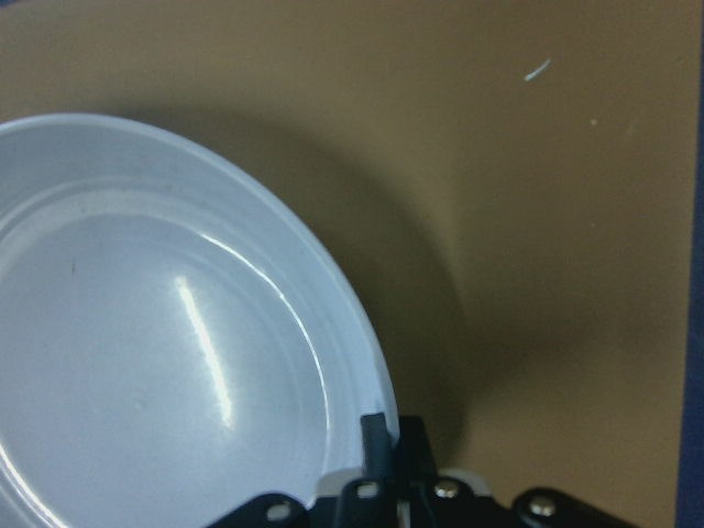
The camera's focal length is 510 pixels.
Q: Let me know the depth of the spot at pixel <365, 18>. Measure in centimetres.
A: Depth: 15.1 centimetres.
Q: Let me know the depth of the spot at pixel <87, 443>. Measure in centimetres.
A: Close to 20.0 centimetres.
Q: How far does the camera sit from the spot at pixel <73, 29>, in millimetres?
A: Roughly 167 millimetres from the viewpoint.
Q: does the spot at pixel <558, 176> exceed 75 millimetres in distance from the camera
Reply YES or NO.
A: YES
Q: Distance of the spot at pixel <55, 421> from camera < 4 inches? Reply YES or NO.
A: NO
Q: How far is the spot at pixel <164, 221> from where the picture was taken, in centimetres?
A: Roughly 17.3 centimetres from the viewpoint.
